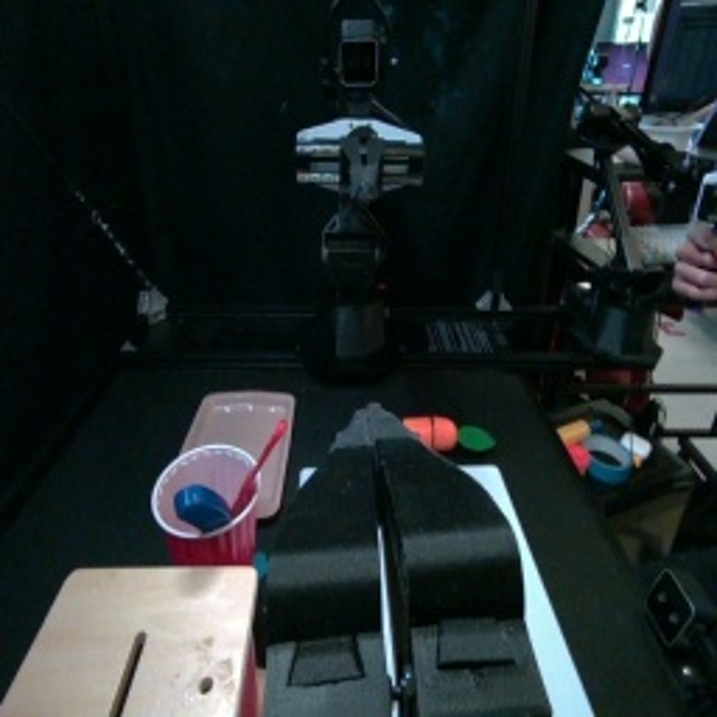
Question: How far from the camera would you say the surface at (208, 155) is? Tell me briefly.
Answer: 846 mm.

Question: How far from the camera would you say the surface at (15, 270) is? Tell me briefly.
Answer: 577 mm.

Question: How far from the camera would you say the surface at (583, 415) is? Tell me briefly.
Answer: 1067 mm.

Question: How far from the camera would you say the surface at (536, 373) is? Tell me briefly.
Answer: 823 mm.

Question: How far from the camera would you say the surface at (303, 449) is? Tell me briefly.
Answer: 631 mm.

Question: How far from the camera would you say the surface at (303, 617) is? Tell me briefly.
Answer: 70 mm.

